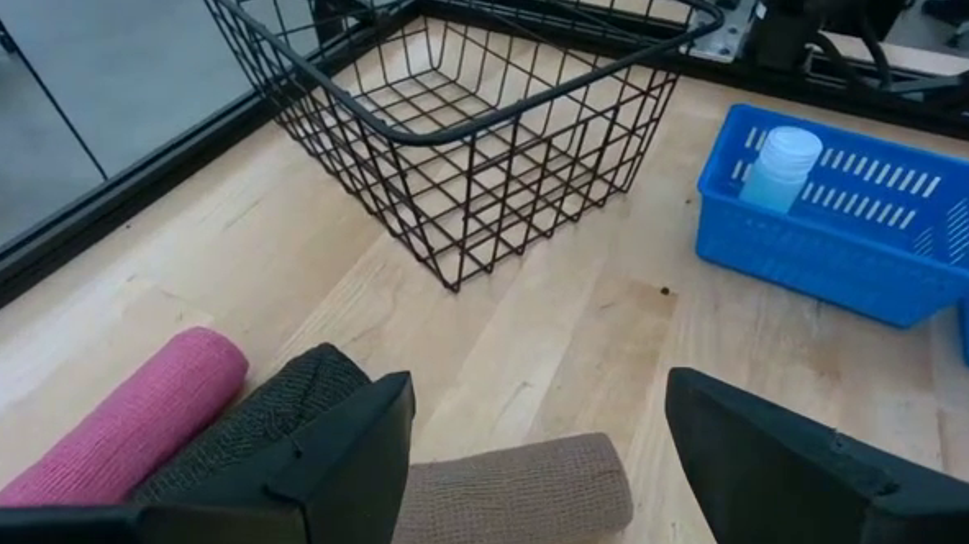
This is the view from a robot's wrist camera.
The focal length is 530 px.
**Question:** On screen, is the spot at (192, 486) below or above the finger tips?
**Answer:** Below

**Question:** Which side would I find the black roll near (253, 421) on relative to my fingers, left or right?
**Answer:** left

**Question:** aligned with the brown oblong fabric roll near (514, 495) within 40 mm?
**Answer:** No

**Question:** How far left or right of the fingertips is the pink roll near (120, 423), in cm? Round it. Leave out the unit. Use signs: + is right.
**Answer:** -16

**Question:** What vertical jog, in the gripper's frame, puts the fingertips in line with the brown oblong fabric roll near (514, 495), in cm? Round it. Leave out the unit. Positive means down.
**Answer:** 9

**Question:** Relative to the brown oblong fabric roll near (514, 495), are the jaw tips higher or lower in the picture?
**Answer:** Higher

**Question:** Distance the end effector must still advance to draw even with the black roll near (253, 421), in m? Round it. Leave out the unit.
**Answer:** 0.10

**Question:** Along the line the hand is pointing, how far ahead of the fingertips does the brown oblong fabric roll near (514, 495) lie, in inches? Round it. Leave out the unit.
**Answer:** 3

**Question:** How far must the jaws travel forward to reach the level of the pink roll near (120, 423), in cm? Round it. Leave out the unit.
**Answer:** 9

